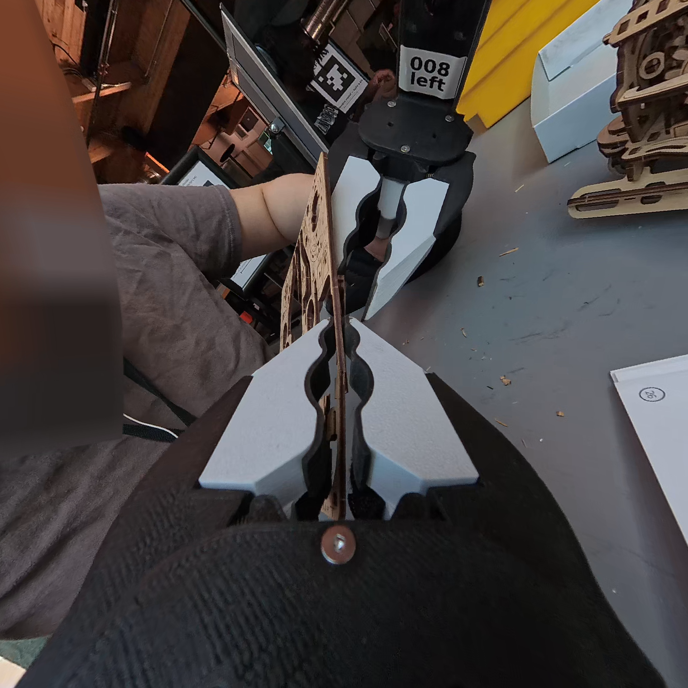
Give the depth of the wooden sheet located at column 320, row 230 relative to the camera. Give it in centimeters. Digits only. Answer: 15.9
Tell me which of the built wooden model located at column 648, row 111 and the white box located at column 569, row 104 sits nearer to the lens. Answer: built wooden model
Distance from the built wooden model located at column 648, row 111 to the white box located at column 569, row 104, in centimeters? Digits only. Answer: 8.5
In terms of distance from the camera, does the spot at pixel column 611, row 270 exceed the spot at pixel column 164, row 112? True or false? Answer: False
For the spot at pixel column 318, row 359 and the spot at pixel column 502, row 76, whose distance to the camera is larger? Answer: spot at pixel column 502, row 76
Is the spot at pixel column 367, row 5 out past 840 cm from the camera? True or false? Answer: False
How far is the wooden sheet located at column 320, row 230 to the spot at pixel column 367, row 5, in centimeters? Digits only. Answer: 588.4
